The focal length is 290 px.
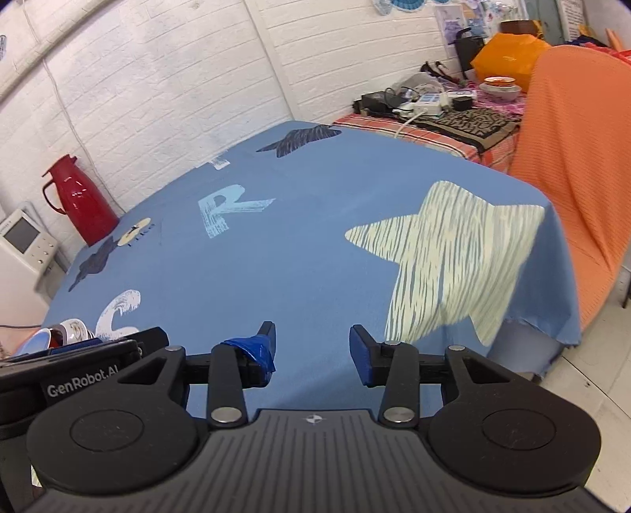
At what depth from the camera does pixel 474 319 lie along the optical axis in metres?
0.23

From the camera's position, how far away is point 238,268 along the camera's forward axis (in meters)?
0.34

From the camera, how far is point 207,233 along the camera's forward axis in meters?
0.44

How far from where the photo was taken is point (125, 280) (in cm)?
43.7

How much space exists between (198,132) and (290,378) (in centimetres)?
88.0

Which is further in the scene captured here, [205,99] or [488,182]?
[205,99]

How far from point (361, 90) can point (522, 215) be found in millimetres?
963

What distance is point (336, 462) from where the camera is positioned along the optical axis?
0.04 metres

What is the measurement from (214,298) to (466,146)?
23.53 inches

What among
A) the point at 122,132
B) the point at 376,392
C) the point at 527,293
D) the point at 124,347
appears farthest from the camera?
the point at 122,132

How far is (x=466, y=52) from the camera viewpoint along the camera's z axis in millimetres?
1010

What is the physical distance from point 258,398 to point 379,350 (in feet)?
0.46

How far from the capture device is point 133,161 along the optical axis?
0.79 m

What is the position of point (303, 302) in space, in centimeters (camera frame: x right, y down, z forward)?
(-1.0, 4.0, 26.3)

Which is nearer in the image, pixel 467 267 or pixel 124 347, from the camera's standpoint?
pixel 124 347

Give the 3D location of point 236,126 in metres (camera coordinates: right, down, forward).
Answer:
(-0.259, -0.431, 0.886)

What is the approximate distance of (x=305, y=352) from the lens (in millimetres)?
221

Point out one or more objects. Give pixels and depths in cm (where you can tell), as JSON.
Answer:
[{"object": "cluttered side table", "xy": [434, 107], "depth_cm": 76.7}, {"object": "small bowl", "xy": [501, 89], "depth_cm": 70.7}, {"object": "orange-covered chair", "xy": [572, 158]}]
